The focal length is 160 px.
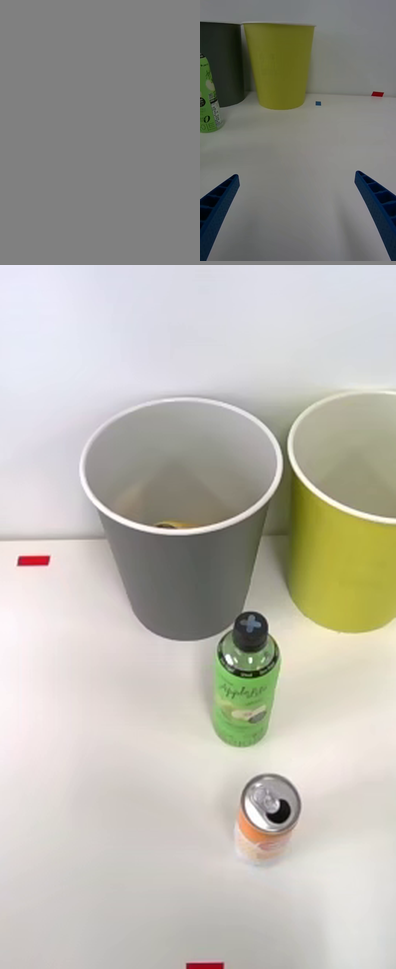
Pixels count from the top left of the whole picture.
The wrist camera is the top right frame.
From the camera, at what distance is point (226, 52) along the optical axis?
439 millimetres

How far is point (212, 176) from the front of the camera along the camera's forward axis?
0.27m

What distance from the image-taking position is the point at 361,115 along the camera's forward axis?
48.4 centimetres

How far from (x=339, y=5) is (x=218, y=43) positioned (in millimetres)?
384

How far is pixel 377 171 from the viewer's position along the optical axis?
0.930 ft

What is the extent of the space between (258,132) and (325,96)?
33.7 centimetres

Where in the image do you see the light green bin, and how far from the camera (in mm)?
(279, 63), 420 mm

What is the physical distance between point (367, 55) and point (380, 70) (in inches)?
3.18

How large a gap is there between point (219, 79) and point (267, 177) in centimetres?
34.7

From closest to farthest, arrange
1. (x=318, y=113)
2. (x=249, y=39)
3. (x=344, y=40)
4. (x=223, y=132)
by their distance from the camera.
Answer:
(x=223, y=132) < (x=249, y=39) < (x=318, y=113) < (x=344, y=40)

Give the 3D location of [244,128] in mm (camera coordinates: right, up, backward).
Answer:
(-131, 5, -398)

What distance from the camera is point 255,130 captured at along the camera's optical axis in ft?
1.29

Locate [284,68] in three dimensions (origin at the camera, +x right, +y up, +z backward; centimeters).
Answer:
(-3.4, 17.0, -43.0)

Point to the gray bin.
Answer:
(221, 61)

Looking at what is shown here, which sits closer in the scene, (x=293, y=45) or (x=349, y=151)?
(x=349, y=151)

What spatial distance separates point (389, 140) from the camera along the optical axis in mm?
369

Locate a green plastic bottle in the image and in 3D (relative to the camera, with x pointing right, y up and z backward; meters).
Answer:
(208, 100), at (-0.192, 0.067, -0.344)

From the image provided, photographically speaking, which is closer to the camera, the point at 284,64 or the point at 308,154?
the point at 308,154

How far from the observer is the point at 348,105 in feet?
1.79

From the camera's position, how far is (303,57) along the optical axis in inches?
17.43
